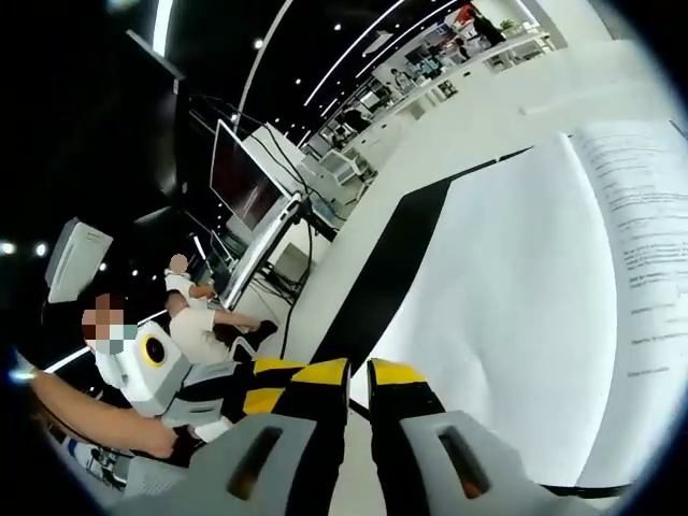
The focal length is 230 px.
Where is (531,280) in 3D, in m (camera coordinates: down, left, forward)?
(0.011, -0.118, 0.117)

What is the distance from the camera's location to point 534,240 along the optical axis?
0.427 feet

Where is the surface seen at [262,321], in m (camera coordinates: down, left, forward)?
(0.420, 0.644, 1.485)

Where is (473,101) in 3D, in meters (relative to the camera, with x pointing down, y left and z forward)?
(-0.469, -0.348, 0.466)

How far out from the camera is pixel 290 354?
32.1cm

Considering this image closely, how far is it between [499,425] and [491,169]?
27.1 cm

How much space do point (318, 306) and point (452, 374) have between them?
26.2 centimetres

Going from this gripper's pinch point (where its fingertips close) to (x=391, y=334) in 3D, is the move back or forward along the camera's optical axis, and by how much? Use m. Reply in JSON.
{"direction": "forward", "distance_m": 0.071}

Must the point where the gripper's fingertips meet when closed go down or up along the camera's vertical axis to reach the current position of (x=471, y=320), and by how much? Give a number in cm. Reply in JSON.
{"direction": "up", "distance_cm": 2.1}

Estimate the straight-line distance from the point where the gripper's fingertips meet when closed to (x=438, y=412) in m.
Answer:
0.07

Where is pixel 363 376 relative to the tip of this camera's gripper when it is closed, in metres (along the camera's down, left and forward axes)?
(0.041, -0.005, 0.061)

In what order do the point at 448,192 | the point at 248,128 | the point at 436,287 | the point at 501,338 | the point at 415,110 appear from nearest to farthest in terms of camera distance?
the point at 501,338, the point at 436,287, the point at 448,192, the point at 415,110, the point at 248,128

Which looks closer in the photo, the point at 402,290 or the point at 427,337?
the point at 427,337

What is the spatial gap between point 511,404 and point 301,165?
3.87 meters

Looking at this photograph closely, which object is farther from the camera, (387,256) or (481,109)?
(481,109)

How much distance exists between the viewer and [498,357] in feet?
0.35

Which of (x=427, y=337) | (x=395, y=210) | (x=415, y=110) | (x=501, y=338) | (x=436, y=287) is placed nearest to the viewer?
(x=501, y=338)

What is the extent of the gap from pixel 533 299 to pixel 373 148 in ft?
8.99

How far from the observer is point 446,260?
204mm

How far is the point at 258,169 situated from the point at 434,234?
0.35 meters

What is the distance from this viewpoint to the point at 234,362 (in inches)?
7.15

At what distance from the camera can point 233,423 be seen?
11.8cm

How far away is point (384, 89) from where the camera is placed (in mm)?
4336

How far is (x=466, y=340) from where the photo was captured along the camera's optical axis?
0.13m

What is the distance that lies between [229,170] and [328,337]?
1.500 feet

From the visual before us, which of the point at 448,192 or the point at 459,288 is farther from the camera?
the point at 448,192

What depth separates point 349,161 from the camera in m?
2.85
